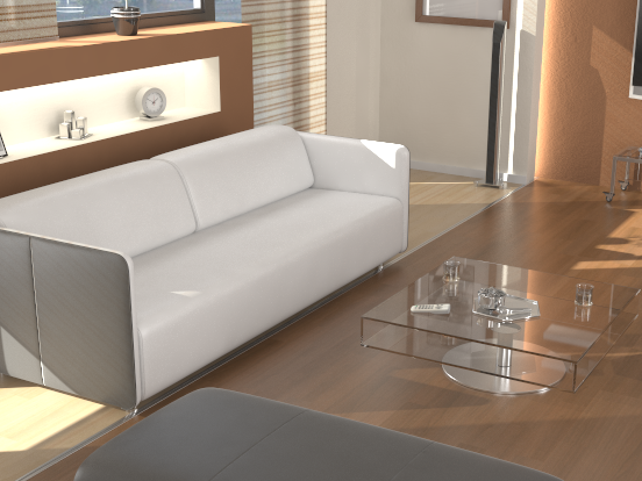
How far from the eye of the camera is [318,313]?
498 cm

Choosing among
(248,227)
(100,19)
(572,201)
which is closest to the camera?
(248,227)

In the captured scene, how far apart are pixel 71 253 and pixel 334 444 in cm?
137

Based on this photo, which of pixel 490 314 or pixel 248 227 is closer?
pixel 490 314

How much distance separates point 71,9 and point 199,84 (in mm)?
904

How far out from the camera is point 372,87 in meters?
7.78

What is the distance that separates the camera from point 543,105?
7.47 metres

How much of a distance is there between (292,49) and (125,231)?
2.57 m

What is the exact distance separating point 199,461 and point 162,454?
12 cm

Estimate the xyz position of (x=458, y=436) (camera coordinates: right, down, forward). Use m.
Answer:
(0.51, 0.72, 3.77)

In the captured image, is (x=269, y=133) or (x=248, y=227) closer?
(x=248, y=227)

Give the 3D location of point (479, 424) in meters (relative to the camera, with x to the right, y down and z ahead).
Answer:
(0.60, 0.70, 3.86)

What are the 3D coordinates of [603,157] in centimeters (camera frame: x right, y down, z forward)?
(204, -60, 733)

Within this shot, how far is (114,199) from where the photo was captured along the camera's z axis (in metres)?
4.55

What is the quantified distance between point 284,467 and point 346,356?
162cm

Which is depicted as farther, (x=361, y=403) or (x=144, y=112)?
(x=144, y=112)

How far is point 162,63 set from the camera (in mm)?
5549

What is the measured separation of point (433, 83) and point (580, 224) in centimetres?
180

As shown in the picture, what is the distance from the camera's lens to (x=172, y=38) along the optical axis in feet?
18.3

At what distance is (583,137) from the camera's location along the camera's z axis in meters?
7.38

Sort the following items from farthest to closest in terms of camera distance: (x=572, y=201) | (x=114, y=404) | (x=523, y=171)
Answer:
(x=523, y=171) > (x=572, y=201) > (x=114, y=404)

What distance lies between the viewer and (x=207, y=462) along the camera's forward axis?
2.93 meters

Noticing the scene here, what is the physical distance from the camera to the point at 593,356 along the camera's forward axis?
3872 millimetres
